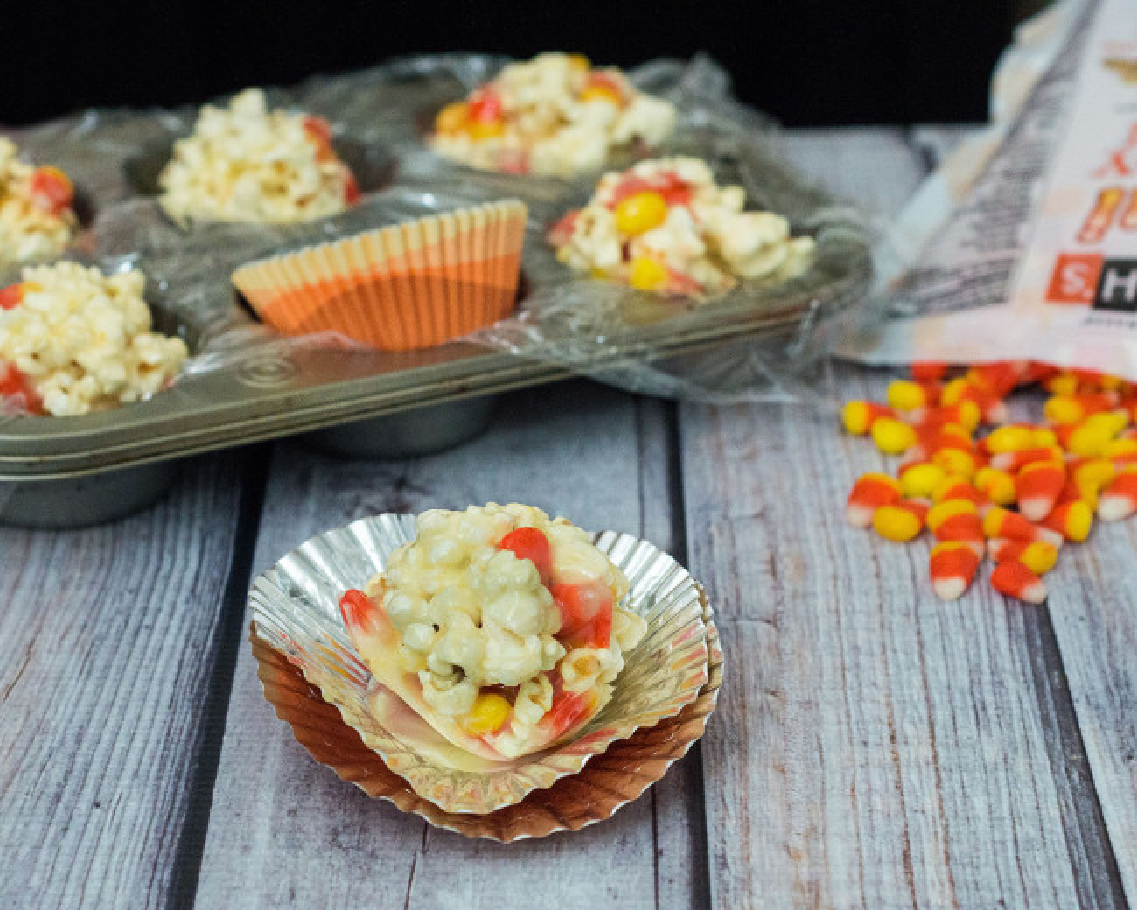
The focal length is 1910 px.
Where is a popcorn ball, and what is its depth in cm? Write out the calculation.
Pixel: (497, 629)
Edges: (340, 604), (634, 646)
Apparent size = √((634 − 340)² + (646 − 604)²) = 297 px
Actual size ≈ 5.8 cm
Depth = focal length × actual size / apparent size = 1910 × 5.8 / 297 = 37.3 cm
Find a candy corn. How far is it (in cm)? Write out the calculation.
Pixel: (1024, 553)
Edges: (987, 545), (1057, 560)
Apparent size = √((1057 − 987)² + (560 − 545)²) = 72 px
Actual size ≈ 1.7 cm
Depth = focal length × actual size / apparent size = 1910 × 1.7 / 72 = 45.1 cm
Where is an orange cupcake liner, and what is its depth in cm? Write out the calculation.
Pixel: (397, 280)
Edges: (251, 305), (520, 259)
Apparent size = √((520 − 251)² + (305 − 259)²) = 273 px
Actual size ≈ 6.7 cm
Depth = focal length × actual size / apparent size = 1910 × 6.7 / 273 = 46.9 cm
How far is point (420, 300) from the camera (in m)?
0.47
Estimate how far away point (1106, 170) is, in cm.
54.0
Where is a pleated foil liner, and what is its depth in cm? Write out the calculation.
Pixel: (485, 788)
Edges: (258, 662), (705, 721)
Apparent size = √((705 − 258)² + (721 − 662)²) = 451 px
Actual size ≈ 9.0 cm
Depth = focal length × actual size / apparent size = 1910 × 9.0 / 451 = 38.1 cm
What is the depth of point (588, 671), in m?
0.37
